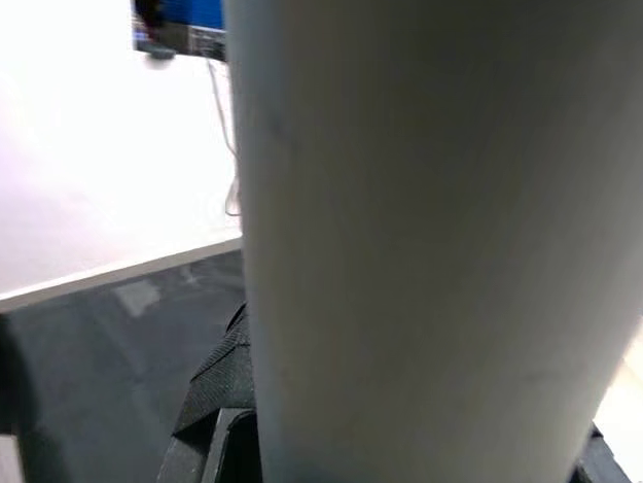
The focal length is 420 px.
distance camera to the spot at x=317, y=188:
0.04 m
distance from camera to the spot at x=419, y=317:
0.05 m
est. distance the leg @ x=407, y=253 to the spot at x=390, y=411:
0.02 m
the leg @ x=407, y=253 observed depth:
0.04 m
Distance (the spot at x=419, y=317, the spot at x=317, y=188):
0.02 m
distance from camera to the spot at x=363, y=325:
0.05 m
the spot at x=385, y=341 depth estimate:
0.05 m
